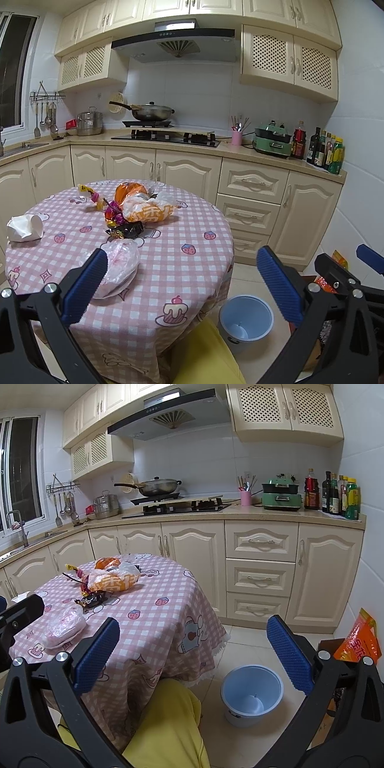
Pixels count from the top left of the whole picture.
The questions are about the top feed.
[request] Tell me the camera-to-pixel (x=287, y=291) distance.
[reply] About 7.2 cm.
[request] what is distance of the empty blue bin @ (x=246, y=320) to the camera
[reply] About 72.6 cm.
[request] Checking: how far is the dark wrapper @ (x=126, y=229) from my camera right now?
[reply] About 35.0 cm.
